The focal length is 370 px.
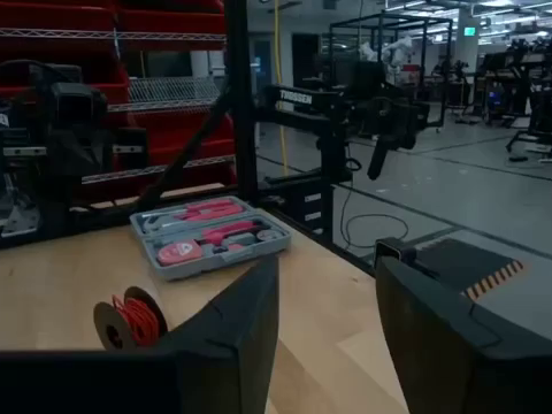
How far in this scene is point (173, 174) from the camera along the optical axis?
2.455 ft

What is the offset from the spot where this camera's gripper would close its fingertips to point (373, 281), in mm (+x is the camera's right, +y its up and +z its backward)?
(109, -75, -361)

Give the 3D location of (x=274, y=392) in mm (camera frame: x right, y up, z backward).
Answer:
(-1, -155, -309)

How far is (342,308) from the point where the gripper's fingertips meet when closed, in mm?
329

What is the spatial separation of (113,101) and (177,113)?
1.203 feet

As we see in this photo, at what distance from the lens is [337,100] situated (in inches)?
32.77

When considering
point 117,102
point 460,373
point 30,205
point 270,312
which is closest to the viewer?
point 460,373

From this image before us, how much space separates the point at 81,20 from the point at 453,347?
226.1 cm

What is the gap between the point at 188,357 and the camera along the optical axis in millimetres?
40

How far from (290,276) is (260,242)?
0.092 metres

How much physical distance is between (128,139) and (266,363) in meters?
0.554

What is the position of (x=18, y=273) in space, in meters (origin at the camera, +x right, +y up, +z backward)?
(-0.356, -0.092, -0.530)

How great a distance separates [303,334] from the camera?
38.0cm

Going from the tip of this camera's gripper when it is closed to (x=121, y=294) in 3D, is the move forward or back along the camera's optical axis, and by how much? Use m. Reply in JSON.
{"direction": "forward", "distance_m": 0.357}

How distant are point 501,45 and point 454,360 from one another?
19.377ft

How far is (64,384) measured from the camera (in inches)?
1.45

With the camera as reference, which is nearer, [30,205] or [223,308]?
[223,308]

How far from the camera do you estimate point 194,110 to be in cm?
229.6

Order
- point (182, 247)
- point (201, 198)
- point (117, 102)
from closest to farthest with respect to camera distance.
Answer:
point (182, 247) → point (201, 198) → point (117, 102)

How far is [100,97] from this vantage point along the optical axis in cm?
54.1

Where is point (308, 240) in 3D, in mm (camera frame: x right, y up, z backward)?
(53, -55, -598)

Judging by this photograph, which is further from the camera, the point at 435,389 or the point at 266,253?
the point at 266,253

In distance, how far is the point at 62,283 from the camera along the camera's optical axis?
0.497 meters

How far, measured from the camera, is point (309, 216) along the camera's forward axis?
91.1 centimetres

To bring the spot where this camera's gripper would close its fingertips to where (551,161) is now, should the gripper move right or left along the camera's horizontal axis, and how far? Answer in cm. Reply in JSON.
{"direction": "right", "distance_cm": 308.7}

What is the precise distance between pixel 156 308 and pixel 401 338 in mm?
313
